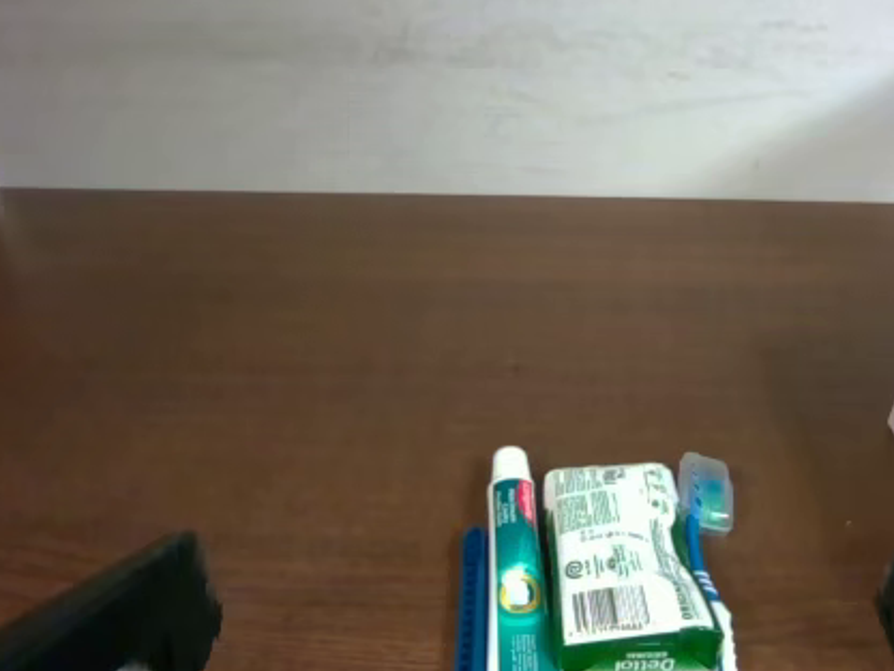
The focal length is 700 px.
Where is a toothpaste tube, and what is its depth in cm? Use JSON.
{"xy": [517, 545], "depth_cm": 27.6}
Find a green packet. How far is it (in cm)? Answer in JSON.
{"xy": [635, 629], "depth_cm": 23.4}
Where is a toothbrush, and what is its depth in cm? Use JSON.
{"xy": [704, 474], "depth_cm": 32.0}
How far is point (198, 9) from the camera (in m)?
0.550
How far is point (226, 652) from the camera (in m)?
0.259
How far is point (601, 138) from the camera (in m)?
0.595
